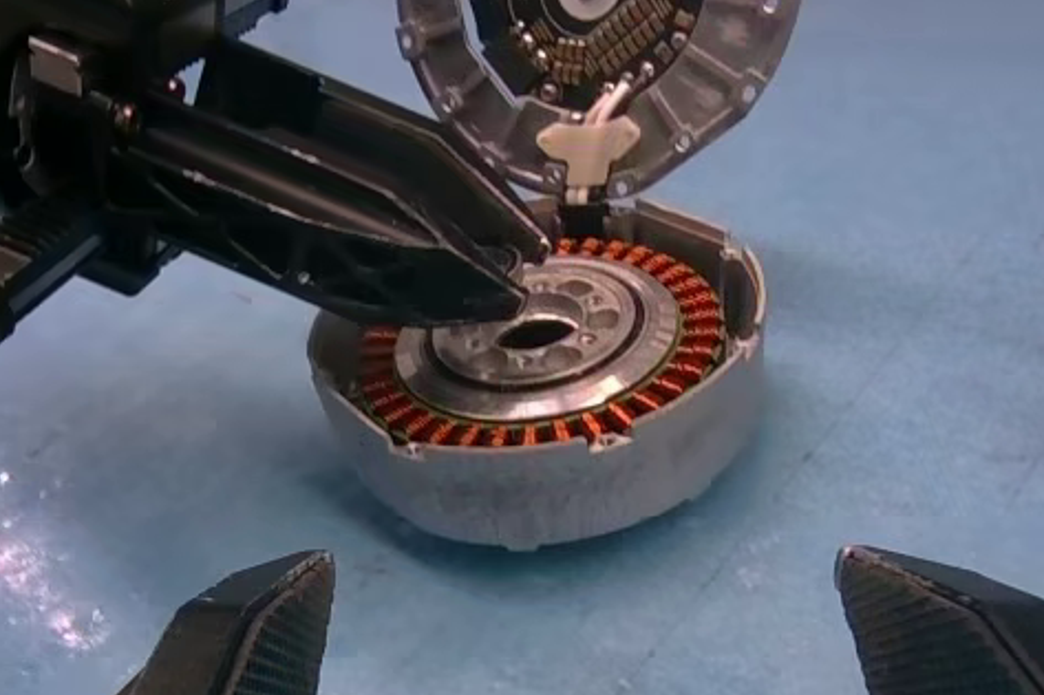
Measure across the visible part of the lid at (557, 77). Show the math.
True size ≈ 8.4 cm
Endpoints: (418, 77), (771, 77)
Size in the image = 771 - 418 = 353 px
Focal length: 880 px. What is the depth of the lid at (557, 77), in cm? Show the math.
Distance = focal length × true size / size in the image = 880 × 8.4 / 353 = 20.9 cm
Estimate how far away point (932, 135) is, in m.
0.274
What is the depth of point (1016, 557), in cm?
16.1
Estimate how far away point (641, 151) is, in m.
0.205
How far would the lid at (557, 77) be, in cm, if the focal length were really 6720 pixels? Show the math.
Distance = focal length × true size / size in the image = 6720 × 8.4 / 353 = 159.9 cm
